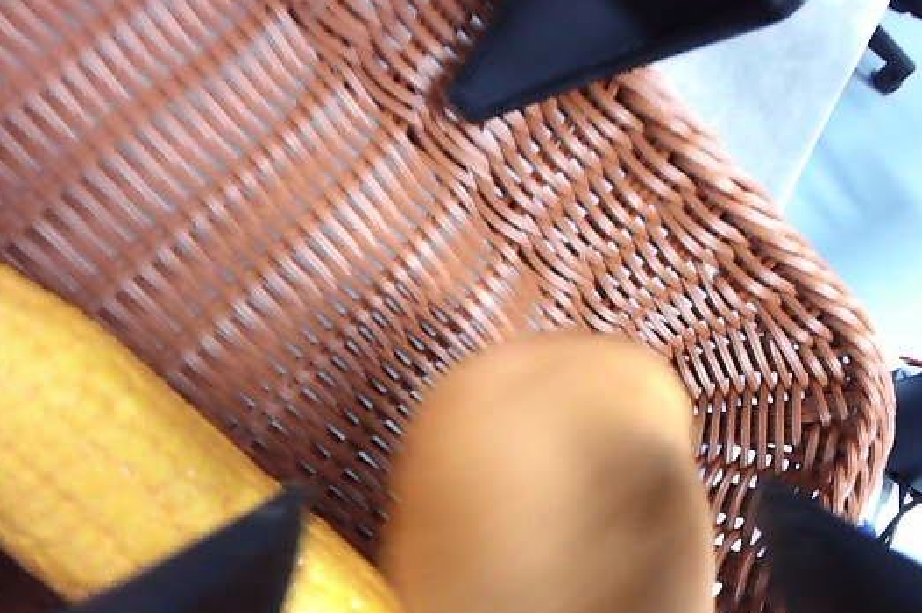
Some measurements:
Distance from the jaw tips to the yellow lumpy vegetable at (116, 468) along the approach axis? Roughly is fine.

4 cm

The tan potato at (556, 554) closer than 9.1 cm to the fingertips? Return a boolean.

True

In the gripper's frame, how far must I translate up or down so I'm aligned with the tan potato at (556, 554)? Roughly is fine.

3 cm down

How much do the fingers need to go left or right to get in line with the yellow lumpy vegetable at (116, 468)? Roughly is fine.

9 cm to the left

